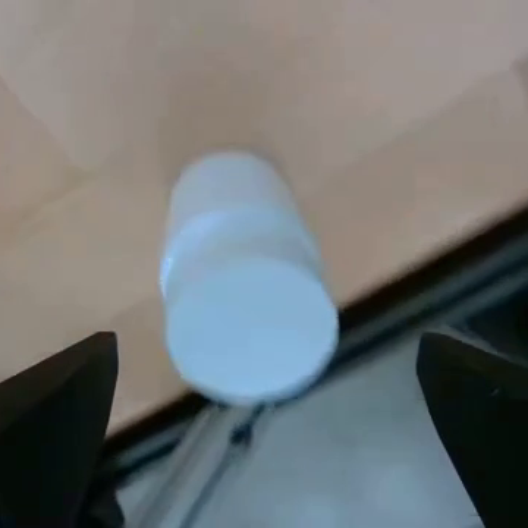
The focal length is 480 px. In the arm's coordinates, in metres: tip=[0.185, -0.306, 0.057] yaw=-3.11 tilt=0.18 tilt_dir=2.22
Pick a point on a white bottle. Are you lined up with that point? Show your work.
White bottle: pixel (248, 286)
Spot straight below the gripper: (252, 351)
Offset right in the picture ≈ -0.002 m
Offset up in the picture ≈ 0.020 m
Picture right, in the arm's axes = (cos(yaw), sin(yaw)) = (cos(-3.11), sin(-3.11)) = (-1.000, -0.032)
Picture up, in the arm's axes = (-sin(yaw), cos(yaw)) = (0.032, -1.000)
Move = offset right × picture right + offset up × picture up = -0.002 × (-1.000, -0.032) + 0.020 × (0.032, -1.000) = (0.003, -0.020) m
Target = tip + move = (0.185, -0.306) + (0.003, -0.020) = (0.188, -0.326) m
Length of the move = √(0.003² + (-0.020)²) = 0.02022 m
Lined up (within 0.02 m)? 0.02022 ≥ 0.02, so no
